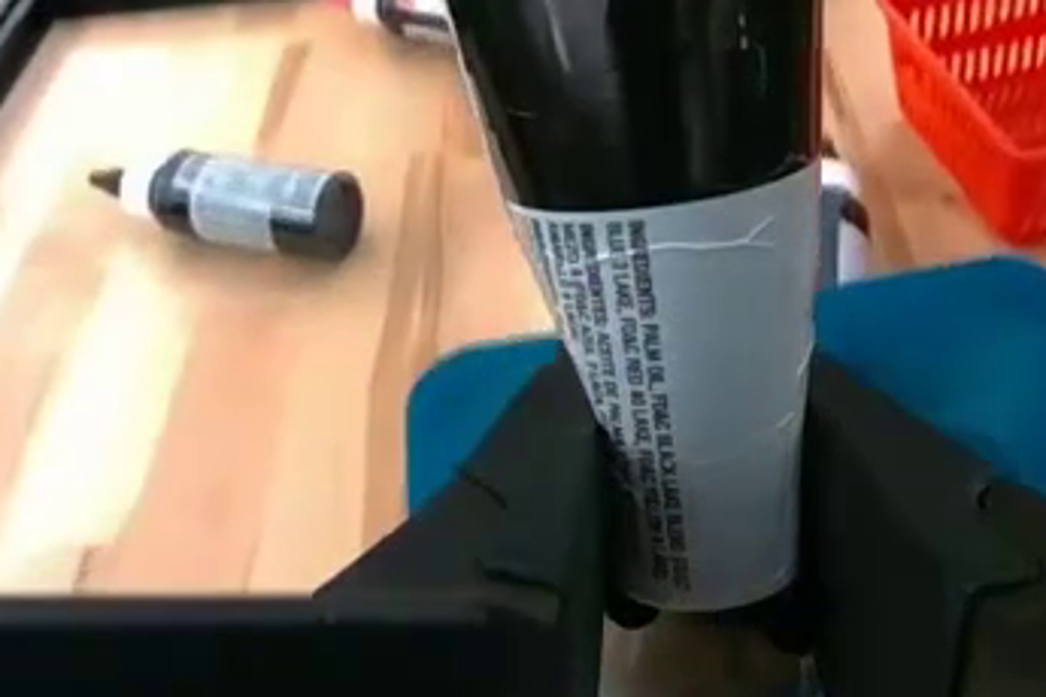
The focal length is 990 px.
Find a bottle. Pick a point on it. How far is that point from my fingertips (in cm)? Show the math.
Where the fingertips would meet: pixel (703, 386), depth: about 11.0 cm
Bottle: pixel (228, 201), depth: about 38.1 cm
Ahead = object depth - fingertip depth = 38.1 - 11.0 = 27.1 cm
Right of the fingertips: about -15.9 cm
Down from the fingertips: about -2.4 cm
Straight-line distance = sqrt(ahead^2 + right^2 + down^2) = sqrt(27.1^2 + (-15.9)^2 + (-2.4)^2) = 31.5 cm
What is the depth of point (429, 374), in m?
0.27
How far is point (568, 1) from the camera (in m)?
0.07
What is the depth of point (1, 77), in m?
0.50
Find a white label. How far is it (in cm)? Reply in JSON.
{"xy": [674, 283], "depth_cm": 7.9}
